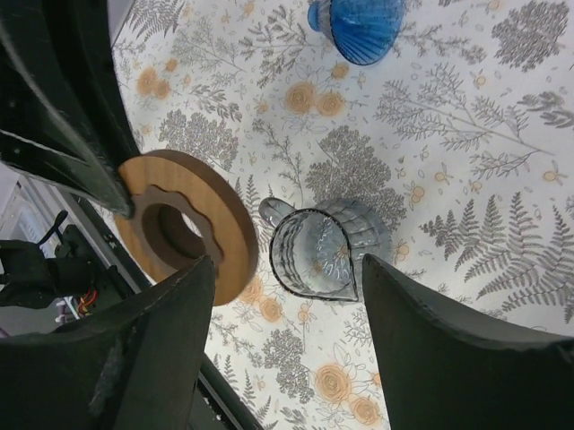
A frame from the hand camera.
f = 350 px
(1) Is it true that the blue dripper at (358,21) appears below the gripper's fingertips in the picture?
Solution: no
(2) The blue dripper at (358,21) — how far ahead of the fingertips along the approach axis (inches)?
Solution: about 11.9 inches
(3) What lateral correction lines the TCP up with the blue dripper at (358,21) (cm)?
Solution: 7.2 centimeters to the right
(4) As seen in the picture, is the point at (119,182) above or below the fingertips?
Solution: above
